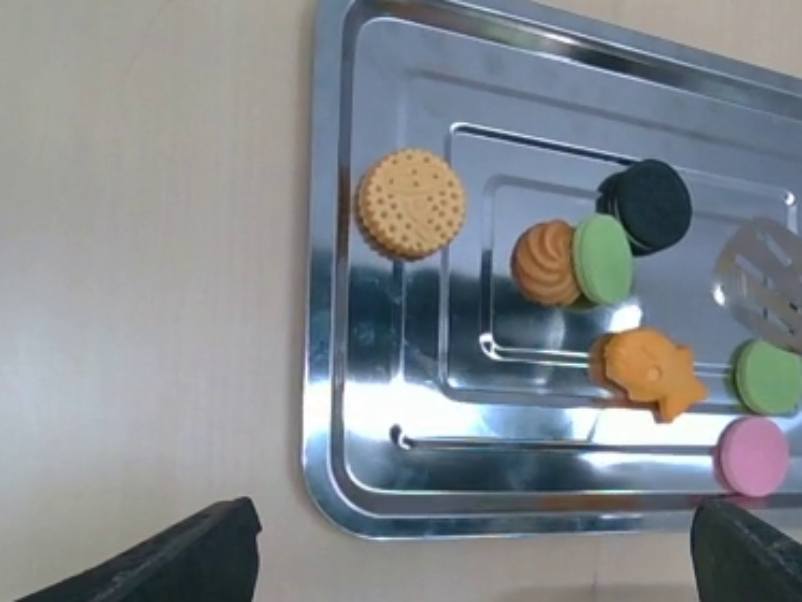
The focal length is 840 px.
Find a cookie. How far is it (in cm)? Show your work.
Location: (652, 373)
Edges: (630, 404), (669, 339)
Size in pixels = √((669 − 630)² + (404 − 339)²) = 76 px
Physical size ≈ 3.8 cm
Distance = focal length × physical size ÷ size in pixels = 840 × 3.8 ÷ 76 = 42.0 cm
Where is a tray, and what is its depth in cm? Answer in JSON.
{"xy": [330, 284], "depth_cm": 36.2}
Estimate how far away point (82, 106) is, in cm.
32.9
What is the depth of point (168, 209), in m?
0.342
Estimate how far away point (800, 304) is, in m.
0.312
